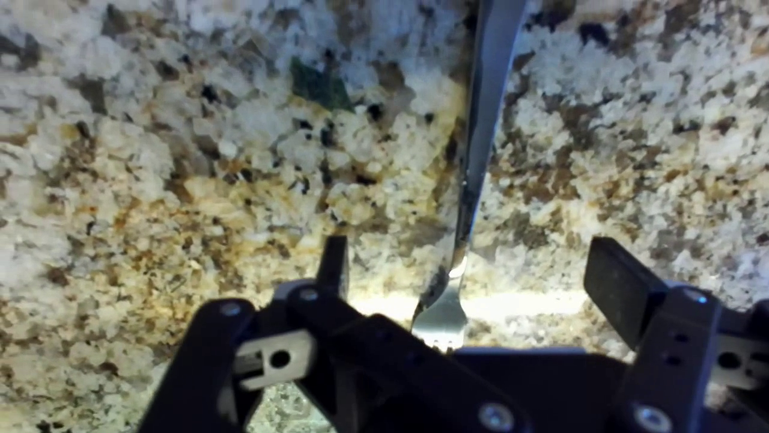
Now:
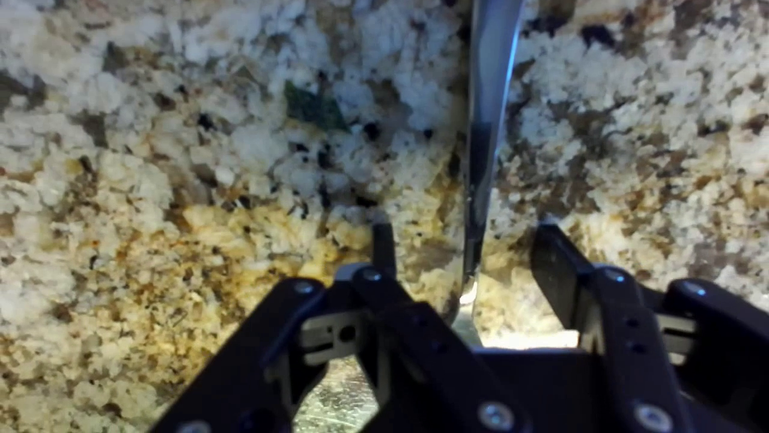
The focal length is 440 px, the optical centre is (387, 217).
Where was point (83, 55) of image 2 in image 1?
[81, 17]
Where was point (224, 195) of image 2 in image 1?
[227, 168]
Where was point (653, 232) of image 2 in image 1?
[624, 218]
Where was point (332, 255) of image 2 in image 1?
[330, 229]
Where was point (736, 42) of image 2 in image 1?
[716, 49]
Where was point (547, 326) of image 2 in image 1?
[524, 298]
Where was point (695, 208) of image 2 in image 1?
[662, 199]
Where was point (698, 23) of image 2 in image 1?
[685, 28]
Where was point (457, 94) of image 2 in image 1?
[458, 81]
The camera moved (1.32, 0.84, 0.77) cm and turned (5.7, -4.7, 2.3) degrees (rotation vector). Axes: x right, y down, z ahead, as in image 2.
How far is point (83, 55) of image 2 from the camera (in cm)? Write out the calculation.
Same point in image 1: (81, 17)
Lens distortion: small
With the camera's turn undone = (81, 17) rotated by (-5.7, 4.7, -2.3) degrees = (135, 87)
Disparity in x = 135 − 83 = 52 px
Pixels from centre = 135 − 387 = -252 px
Depth = (focal length × move right − pixels from centre × move ahead) / disparity = (440 × 1.32 − (-252) × 0.77) / 52 = (580.8 − (-194.04)) / 52 = 774.84 / 52 = 14.9 cm
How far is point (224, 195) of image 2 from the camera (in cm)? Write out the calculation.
Same point in image 1: (227, 168)
Lens distortion: small
With the camera's turn undone = (227, 168) rotated by (-5.7, 4.7, -2.3) degrees = (267, 218)
Disparity in x = 267 − 224 = 43 px
Pixels from centre = 267 − 387 = -120 px
Depth = (focal length × move right − pixels from centre × move ahead) / disparity = (440 × 1.32 − (-120) × 0.77) / 43 = (580.8 − (-92.4)) / 43 = 673.2 / 43 = 15.7 cm
